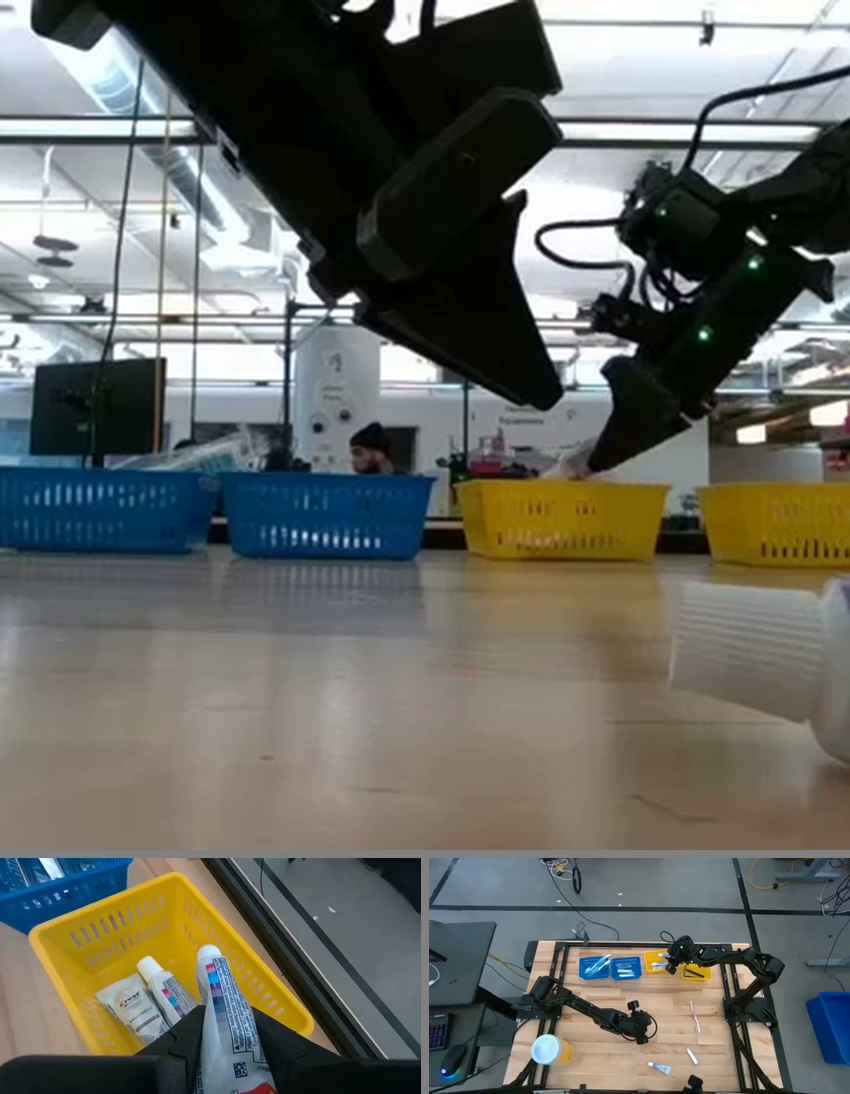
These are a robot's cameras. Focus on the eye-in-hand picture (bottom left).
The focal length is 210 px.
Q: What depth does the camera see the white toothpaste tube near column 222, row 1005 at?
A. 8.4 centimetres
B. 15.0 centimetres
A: A
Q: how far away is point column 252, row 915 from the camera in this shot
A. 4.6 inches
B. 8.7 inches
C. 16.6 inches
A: B
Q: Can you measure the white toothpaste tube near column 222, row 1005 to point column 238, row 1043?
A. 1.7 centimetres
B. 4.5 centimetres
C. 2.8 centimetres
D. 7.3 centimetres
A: A
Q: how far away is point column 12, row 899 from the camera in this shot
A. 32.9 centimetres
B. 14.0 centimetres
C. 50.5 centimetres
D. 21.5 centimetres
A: B
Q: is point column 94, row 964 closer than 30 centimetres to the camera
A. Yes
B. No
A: A
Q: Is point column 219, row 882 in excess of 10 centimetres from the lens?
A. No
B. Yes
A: B
